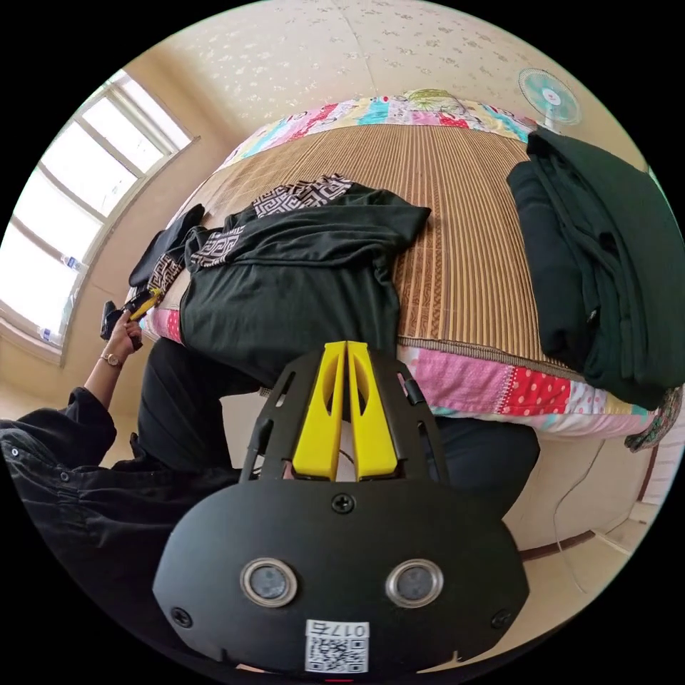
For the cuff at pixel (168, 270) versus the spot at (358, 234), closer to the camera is the spot at (358, 234).
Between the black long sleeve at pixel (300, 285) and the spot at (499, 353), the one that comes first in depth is the spot at (499, 353).
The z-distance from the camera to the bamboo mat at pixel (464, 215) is 23.4 centimeters.
